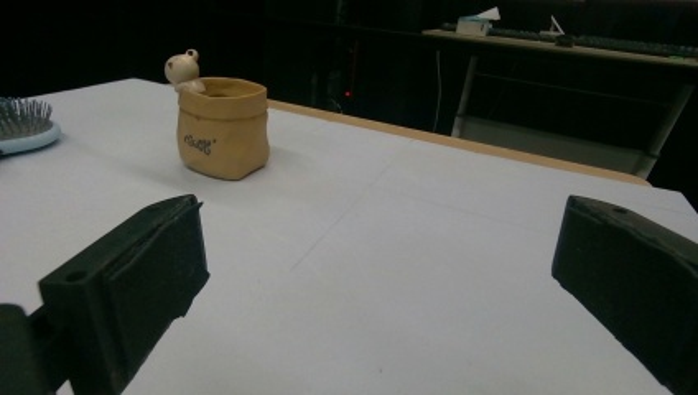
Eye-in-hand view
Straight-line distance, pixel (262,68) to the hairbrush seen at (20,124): 45.4 inches.
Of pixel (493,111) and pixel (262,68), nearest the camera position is pixel (262,68).
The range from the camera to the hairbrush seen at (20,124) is 14.7 inches.
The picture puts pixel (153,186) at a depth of 12.2 inches.
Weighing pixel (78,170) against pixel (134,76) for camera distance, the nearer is pixel (78,170).
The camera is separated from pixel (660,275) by 2.5 inches.
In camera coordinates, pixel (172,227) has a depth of 3.0 inches.
